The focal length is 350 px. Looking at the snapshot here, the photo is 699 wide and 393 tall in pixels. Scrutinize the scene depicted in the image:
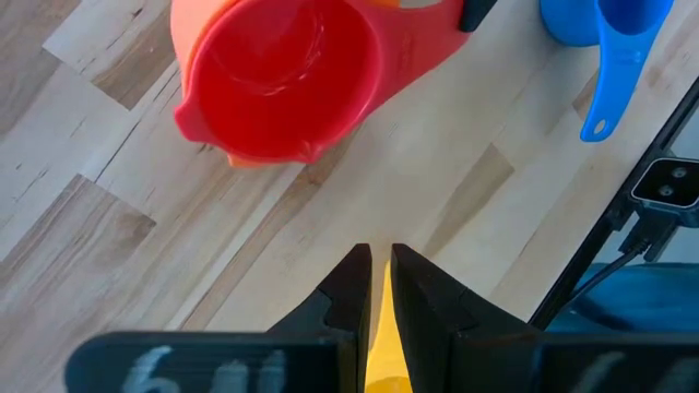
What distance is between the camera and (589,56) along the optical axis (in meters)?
0.270

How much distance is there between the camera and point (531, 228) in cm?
27.7

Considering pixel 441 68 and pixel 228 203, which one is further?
pixel 441 68

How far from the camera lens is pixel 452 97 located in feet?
0.777

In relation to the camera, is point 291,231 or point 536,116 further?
point 536,116

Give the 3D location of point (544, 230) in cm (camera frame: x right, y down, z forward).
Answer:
(15.5, 2.5, 28.2)

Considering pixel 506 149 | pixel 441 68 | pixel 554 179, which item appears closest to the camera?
pixel 441 68

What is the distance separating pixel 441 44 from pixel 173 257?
0.178 metres

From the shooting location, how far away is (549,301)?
297 millimetres

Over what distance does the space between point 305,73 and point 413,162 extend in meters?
0.109

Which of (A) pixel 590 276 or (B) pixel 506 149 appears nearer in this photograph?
(B) pixel 506 149

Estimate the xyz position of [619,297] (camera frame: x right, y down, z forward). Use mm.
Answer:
(227, 83, 296)

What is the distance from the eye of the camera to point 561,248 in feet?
0.958

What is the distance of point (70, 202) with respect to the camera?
17.6 centimetres

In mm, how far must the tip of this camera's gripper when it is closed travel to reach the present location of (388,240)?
129

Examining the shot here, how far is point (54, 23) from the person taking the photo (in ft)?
0.534

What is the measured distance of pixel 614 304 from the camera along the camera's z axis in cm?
29.9

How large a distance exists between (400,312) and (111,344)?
0.069 metres

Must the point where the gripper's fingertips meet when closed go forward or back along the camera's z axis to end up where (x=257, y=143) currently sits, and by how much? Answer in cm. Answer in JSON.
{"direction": "forward", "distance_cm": 2.3}

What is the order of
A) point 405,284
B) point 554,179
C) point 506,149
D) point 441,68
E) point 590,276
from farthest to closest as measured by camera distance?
1. point 590,276
2. point 554,179
3. point 506,149
4. point 441,68
5. point 405,284

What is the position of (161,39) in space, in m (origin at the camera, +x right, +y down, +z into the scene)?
(-0.097, -0.081, 0.178)

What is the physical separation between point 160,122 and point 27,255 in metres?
0.091

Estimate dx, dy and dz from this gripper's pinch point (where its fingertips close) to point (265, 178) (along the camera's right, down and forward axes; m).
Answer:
(-0.060, -0.031, 0.096)

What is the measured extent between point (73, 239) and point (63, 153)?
0.044 metres

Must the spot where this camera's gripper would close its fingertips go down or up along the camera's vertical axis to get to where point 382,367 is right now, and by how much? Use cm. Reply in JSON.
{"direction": "down", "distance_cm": 7.8}

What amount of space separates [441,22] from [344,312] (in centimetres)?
14.0

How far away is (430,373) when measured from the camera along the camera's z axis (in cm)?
7.1
